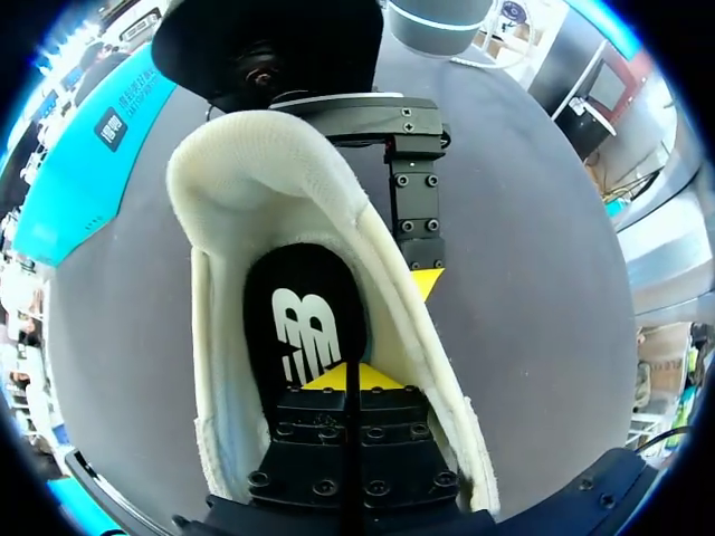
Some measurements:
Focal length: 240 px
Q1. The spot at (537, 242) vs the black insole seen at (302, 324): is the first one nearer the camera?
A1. No

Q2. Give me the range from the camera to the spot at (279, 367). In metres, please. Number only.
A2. 0.102

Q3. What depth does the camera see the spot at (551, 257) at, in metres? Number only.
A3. 0.158

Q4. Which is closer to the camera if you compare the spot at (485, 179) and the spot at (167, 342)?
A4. spot at (167, 342)

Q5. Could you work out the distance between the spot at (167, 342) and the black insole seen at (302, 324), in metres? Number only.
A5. 0.135

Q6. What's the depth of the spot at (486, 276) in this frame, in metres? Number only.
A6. 0.154

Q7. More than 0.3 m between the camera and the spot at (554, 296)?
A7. No

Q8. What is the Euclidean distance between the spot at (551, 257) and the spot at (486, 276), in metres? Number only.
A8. 0.083

